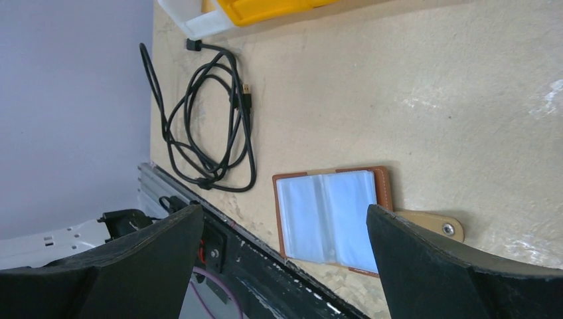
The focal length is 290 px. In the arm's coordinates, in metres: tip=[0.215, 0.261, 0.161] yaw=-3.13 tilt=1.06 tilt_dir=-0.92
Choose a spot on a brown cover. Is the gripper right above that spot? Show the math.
Brown cover: at (380, 171)
Going straight down, the gripper lands at: (408, 188)
Error right in the picture ≈ -0.021 m
Error up in the picture ≈ 0.015 m
Picture right, in the arm's axes = (cos(yaw), sin(yaw)) = (cos(-3.13), sin(-3.13)) = (-1.000, -0.012)
Picture up, in the arm's axes = (-sin(yaw), cos(yaw)) = (0.012, -1.000)
Move = error right × picture right + error up × picture up = -0.021 × (-1.000, -0.012) + 0.015 × (0.012, -1.000) = (0.021, -0.015) m
Goal = tip + move = (0.215, 0.261) + (0.021, -0.015) = (0.236, 0.246) m
Length of the move = √(0.021² + (-0.015)²) = 0.026 m
Lined up (within 0.02 m)? 0.026 ≥ 0.02, so no
